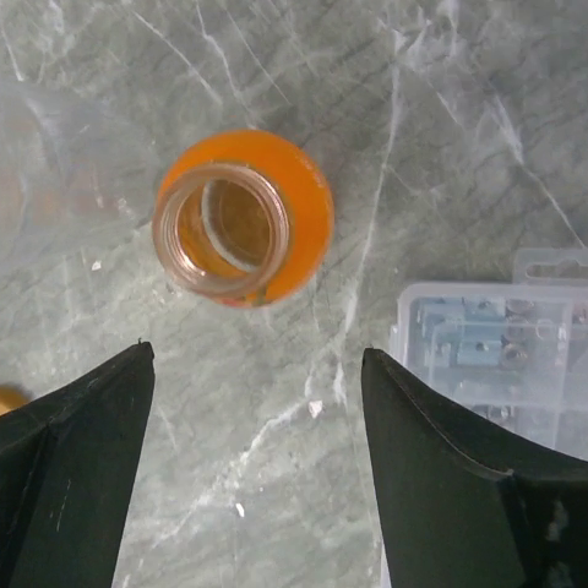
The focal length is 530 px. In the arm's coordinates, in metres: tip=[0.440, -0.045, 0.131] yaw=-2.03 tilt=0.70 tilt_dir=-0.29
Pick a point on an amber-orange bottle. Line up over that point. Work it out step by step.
Amber-orange bottle: pixel (252, 239)
Spot straight below the gripper: (298, 286)
Error right in the picture ≈ -0.021 m
Error up in the picture ≈ 0.023 m
Picture right, in the arm's axes = (cos(yaw), sin(yaw)) = (cos(-2.03), sin(-2.03)) = (-0.443, -0.896)
Picture up, in the arm's axes = (-sin(yaw), cos(yaw)) = (0.896, -0.443)
Move = error right * picture right + error up * picture up = -0.021 * (-0.443, -0.896) + 0.023 * (0.896, -0.443) = (0.030, 0.009) m
Goal = tip + move = (0.440, -0.045) + (0.030, 0.009) = (0.470, -0.036) m
Length of the move = sqrt(0.030^2 + 0.009^2) = 0.031 m
Lined up before moving (within 0.02 m)? 0.031 >= 0.02, so no
